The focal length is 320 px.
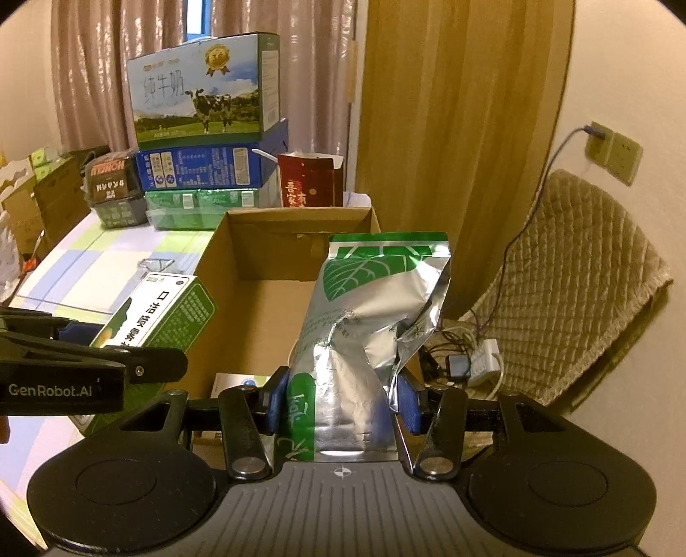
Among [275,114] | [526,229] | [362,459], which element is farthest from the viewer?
[526,229]

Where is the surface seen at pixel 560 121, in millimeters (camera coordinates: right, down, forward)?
(553, -443, 583)

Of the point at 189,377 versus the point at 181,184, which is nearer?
the point at 189,377

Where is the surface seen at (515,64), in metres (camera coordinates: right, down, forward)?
(0.401, -0.535, 0.516)

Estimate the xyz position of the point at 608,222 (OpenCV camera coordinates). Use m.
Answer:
(0.489, -0.135, 0.425)

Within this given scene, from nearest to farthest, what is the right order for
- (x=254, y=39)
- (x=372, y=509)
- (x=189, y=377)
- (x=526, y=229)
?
1. (x=372, y=509)
2. (x=189, y=377)
3. (x=254, y=39)
4. (x=526, y=229)

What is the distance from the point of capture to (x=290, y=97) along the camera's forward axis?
4.301 feet

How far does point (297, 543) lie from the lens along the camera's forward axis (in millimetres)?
38

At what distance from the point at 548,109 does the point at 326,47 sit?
1.05 metres

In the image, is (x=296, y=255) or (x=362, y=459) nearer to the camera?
(x=362, y=459)

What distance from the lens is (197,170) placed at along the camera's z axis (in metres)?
0.54

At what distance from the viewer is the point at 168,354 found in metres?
0.15

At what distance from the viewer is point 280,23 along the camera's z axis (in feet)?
3.52

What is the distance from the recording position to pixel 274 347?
414 millimetres

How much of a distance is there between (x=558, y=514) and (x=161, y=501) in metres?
0.07

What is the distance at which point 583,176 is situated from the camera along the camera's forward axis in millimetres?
536

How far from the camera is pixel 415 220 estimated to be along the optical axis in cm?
81.7

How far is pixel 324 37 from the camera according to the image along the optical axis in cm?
110.4

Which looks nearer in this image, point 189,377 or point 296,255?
point 189,377

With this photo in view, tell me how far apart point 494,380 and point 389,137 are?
1.975 feet

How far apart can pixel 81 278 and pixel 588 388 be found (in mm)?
1070

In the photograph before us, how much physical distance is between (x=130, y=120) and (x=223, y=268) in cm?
157.3

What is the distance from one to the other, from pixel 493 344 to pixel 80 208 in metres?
1.79
